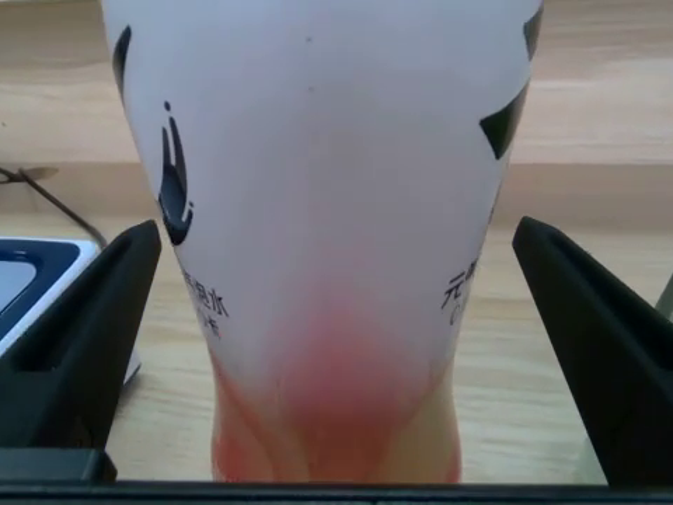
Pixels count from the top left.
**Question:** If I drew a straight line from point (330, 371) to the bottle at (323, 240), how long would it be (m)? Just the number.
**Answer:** 0.024

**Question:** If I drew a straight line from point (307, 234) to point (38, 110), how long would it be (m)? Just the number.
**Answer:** 0.533

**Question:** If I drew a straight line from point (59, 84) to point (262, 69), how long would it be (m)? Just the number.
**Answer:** 0.507

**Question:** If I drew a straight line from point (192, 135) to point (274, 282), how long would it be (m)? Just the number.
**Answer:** 0.023

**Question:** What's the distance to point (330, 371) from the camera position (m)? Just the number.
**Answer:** 0.074

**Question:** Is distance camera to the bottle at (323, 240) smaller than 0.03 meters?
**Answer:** no

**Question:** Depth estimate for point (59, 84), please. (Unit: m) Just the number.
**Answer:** 0.448

